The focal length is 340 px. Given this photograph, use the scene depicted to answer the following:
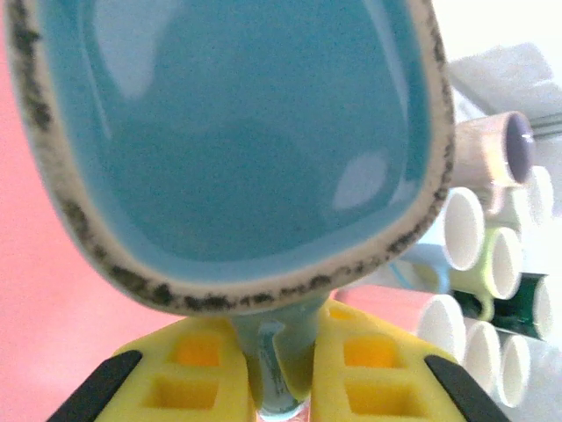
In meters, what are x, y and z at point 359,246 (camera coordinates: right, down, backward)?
(0.014, 0.007, -0.061)

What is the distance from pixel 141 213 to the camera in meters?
0.059

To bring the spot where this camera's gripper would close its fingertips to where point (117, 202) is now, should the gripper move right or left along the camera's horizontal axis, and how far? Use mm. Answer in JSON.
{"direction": "left", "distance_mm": 28}

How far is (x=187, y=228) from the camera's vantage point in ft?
0.199

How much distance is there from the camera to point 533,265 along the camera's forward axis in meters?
0.634

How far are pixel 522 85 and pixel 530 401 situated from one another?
54.1 cm

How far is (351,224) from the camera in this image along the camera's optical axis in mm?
64

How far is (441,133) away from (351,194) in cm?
2.0

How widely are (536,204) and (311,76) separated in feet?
1.704

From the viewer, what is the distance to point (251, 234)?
6.2cm

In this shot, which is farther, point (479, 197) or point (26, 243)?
point (479, 197)

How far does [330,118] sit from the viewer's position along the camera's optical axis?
0.063m

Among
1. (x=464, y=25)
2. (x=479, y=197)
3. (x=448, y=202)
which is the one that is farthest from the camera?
(x=464, y=25)

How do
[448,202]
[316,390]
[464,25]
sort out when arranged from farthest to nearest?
[464,25], [448,202], [316,390]

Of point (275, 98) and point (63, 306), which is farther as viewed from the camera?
point (63, 306)

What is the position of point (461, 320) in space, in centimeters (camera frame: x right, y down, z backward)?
(16.9, 10.3, -31.7)

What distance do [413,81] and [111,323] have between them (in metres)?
0.256

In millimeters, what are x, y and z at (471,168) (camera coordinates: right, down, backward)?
(224, -48, -400)

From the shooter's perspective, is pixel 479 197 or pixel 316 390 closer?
pixel 316 390

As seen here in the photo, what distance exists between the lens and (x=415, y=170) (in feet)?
0.211

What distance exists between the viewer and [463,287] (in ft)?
1.348

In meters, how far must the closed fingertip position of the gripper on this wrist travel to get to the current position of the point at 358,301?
0.261

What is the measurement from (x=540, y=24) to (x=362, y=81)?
1.787ft

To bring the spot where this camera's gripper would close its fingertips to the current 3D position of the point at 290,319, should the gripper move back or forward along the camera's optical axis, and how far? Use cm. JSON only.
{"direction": "back", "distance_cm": 3.1}

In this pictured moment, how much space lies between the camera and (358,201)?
6.4cm

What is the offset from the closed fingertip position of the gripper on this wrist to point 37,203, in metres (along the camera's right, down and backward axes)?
(-0.159, -0.034, -0.126)
